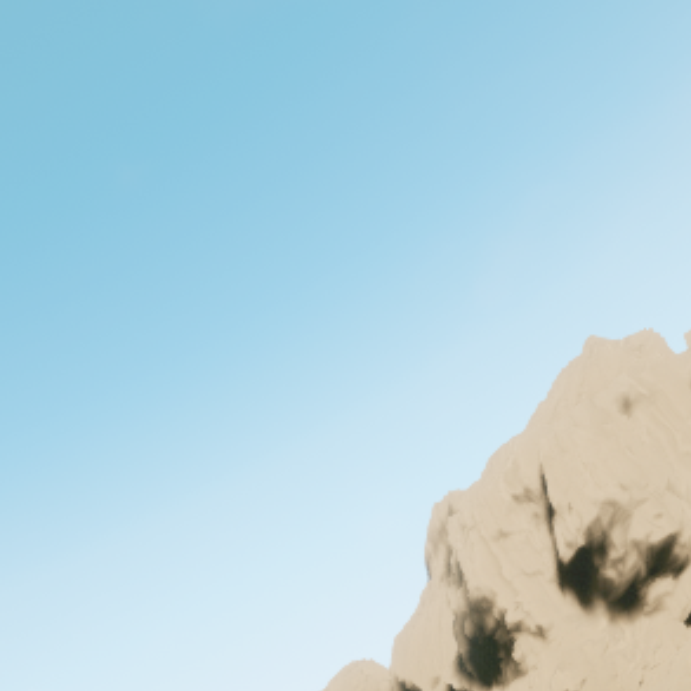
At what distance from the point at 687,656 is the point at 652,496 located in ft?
47.2

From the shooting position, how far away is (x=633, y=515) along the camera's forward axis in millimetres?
66931

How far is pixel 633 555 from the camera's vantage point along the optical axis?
219 feet

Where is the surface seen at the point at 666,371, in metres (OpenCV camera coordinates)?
(31.11, 3.68, 77.77)

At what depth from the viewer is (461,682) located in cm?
7196

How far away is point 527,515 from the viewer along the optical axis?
219ft

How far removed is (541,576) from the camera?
65.7 m

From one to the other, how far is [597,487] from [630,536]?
20.5 feet

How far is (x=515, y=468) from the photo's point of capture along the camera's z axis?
6756 centimetres

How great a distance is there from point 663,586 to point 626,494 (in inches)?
382

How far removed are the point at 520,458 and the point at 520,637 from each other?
15858 mm

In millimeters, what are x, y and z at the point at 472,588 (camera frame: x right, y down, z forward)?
(11334, 22183, 65498)

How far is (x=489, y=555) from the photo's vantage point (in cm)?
6605

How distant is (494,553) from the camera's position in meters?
66.0

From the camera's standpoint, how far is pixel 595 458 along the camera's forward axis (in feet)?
219

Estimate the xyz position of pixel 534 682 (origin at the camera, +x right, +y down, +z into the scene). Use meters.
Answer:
(16.45, 29.72, 62.59)

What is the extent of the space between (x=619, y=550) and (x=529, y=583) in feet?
27.6

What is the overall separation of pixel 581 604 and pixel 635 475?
487 inches
